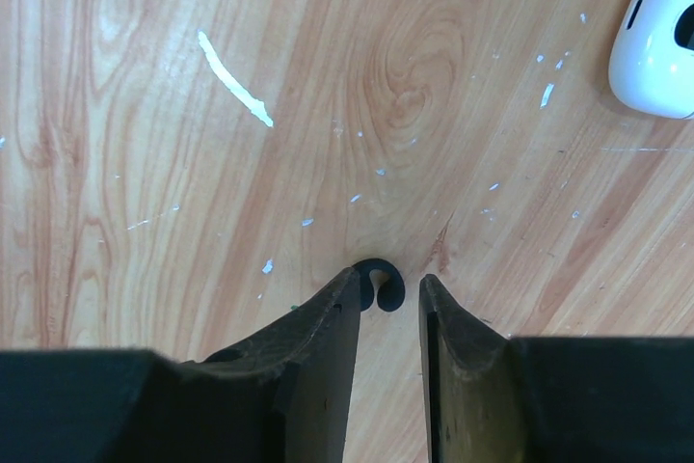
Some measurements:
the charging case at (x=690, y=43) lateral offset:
right 9.1 centimeters
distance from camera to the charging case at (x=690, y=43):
12.2 centimeters
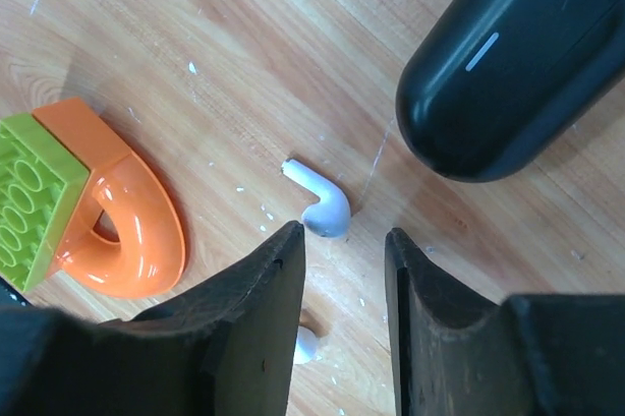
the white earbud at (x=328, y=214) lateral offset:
left 0.5 centimeters
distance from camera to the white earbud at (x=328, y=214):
15.1 centimeters
